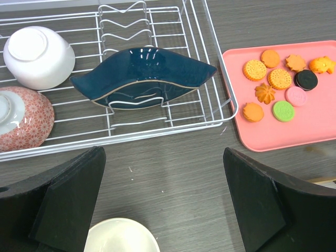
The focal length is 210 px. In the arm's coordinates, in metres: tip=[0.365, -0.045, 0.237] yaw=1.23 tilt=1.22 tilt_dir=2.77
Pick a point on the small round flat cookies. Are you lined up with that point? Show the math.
Small round flat cookies: at (283, 78)
Spot straight below the gripper: (156, 179)
Error right in the picture: about 0.259 m
Error up in the picture: about 0.199 m
Picture right, in the arm's axes = (cos(yaw), sin(yaw)) = (cos(1.23), sin(1.23)) = (0.334, 0.942)
Picture up, in the arm's axes = (-sin(yaw), cos(yaw)) = (-0.942, 0.334)
Move = error right * picture right + error up * picture up = 0.259 * (0.334, 0.942) + 0.199 * (-0.942, 0.334) = (-0.101, 0.310) m
New position = tip + move = (0.365, -0.045) + (-0.101, 0.310) = (0.264, 0.265) m
Distance to move = sqrt((-0.101)^2 + 0.310^2) = 0.326 m
Lined up (within 0.02 m)? 0.326 >= 0.02, so no
